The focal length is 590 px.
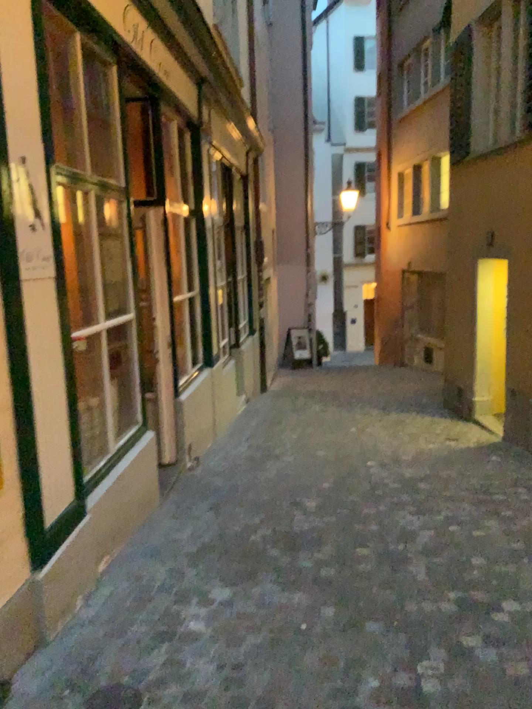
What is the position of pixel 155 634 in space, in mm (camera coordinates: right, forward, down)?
(-444, 2395, 1166)

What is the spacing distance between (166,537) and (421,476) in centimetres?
222

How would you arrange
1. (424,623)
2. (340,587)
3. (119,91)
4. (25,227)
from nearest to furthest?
(25,227) → (424,623) → (340,587) → (119,91)

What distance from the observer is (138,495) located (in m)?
3.69

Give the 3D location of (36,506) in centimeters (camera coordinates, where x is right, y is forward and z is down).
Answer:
(-88, 226, 61)

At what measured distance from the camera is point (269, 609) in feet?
8.60

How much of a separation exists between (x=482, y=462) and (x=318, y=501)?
1657mm

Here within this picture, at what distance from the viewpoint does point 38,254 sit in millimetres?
2273

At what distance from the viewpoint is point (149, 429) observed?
180 inches

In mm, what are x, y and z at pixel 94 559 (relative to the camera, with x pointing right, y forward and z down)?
(-821, 2842, 1024)

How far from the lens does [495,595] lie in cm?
277

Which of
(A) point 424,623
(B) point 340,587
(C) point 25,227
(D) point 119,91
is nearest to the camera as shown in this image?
(C) point 25,227

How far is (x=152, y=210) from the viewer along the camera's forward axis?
475 centimetres

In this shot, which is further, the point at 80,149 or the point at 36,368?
the point at 80,149

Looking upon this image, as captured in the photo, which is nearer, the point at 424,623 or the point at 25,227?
the point at 25,227

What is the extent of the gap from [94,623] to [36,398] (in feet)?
3.21

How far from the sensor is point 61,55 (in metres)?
2.51

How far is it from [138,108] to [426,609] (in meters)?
3.88

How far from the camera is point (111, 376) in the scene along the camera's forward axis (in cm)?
347

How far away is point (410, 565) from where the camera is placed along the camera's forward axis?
3.14 m

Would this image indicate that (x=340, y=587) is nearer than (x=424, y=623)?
No

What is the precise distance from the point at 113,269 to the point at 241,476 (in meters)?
2.03

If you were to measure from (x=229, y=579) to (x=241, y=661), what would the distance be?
692 millimetres
